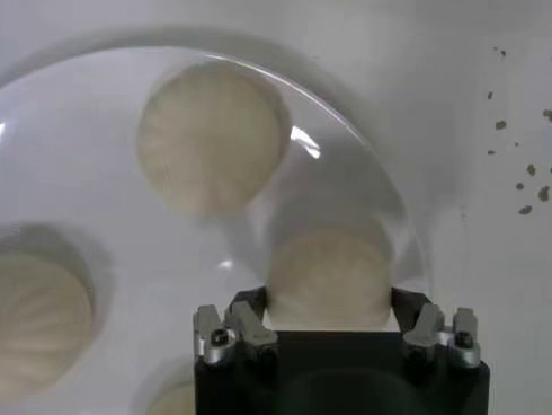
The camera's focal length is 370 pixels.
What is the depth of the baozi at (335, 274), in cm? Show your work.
Real size ≈ 7.7 cm
Endpoints: (268, 274), (391, 274)
Size in the image = 391 − 268 = 123 px
Distance = focal length × real size / size in the image = 370 × 7.7 / 123 = 23.2 cm
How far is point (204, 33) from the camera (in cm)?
23.6
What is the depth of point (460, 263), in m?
0.266
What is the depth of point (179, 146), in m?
0.211
